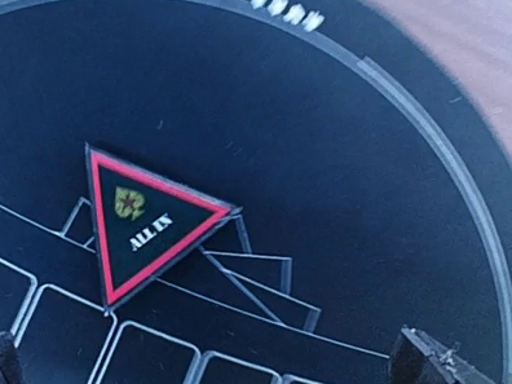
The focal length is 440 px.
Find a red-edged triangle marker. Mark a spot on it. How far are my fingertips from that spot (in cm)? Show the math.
Where the fingertips would meet: pixel (210, 367), depth ~ 9.2 cm
Red-edged triangle marker: pixel (151, 219), depth ~ 16.9 cm
Ahead = object depth - fingertip depth = 16.9 - 9.2 = 7.7 cm
Right of the fingertips ~ -2.2 cm
Down from the fingertips ~ -2.1 cm
Straight-line distance = sqrt(ahead**2 + right**2 + down**2) = sqrt(7.7**2 + (-2.2)**2 + (-2.1)**2) = 8.3 cm
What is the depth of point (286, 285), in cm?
17.8
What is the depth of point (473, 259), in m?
0.199
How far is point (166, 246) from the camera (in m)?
0.166
